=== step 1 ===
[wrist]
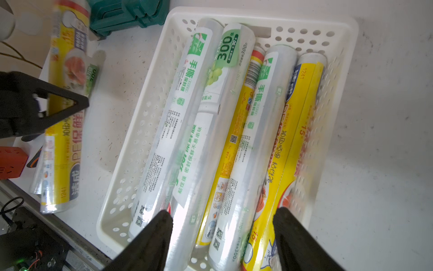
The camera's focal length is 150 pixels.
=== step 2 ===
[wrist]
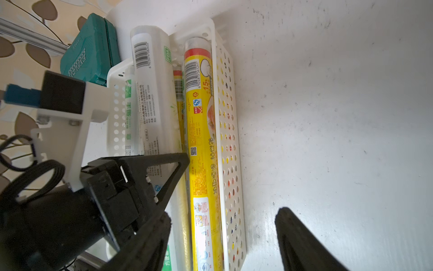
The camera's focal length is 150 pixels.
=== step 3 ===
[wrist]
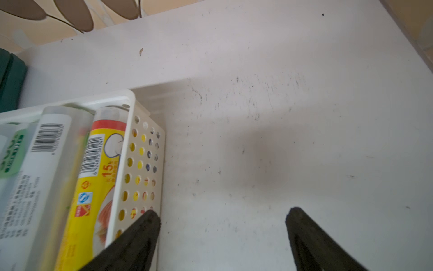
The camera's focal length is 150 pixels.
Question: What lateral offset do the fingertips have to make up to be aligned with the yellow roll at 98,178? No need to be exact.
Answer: The lateral offset of the yellow roll at 98,178 from the gripper fingertips is 12 centimetres left.

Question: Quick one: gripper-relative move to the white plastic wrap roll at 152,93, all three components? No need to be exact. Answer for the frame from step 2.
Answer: Relative to the gripper's fingertips, the white plastic wrap roll at 152,93 is positioned 8 centimetres left, 4 centimetres up and 13 centimetres forward.

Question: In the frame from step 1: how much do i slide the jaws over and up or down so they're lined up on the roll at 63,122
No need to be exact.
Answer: The horizontal and vertical correction to target the roll at 63,122 is 21 centimetres left and 1 centimetre up.

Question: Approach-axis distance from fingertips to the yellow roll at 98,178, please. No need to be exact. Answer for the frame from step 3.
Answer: Depth-wise, along the approach, the yellow roll at 98,178 lies in front of the fingers by 5 centimetres.

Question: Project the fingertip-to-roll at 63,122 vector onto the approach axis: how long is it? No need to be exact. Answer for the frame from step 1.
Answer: Along the gripper's pointing direction, the roll at 63,122 lies ahead of the fingertips by 13 centimetres.

